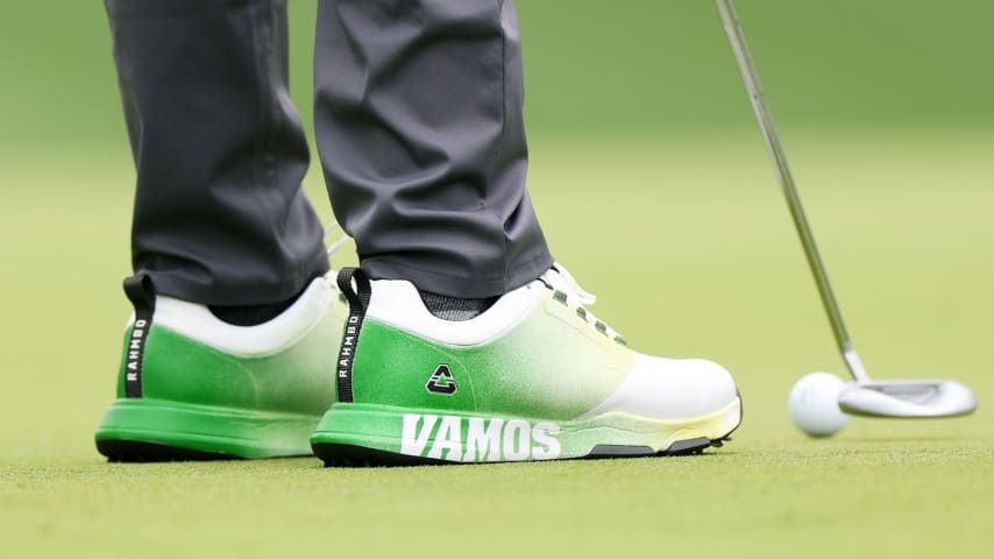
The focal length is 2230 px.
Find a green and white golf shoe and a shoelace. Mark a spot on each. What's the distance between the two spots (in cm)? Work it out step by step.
Green and white golf shoe: pixel (510, 383), depth ≈ 141.9 cm
Shoelace: pixel (576, 298), depth ≈ 149.2 cm
Difference across the image ≈ 7.0 cm
Depth difference = 149.2 - 141.9 = 7.3 cm
Total distance = √(difference across the image² + depth difference²) = √(7.0² + 7.3²) = 10.1 cm
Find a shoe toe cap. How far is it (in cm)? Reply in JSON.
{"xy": [672, 389], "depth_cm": 148.2}
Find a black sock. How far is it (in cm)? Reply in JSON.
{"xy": [253, 311], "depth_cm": 159.0}
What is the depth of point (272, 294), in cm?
158.5
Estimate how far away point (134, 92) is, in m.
1.557
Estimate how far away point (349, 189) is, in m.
1.419
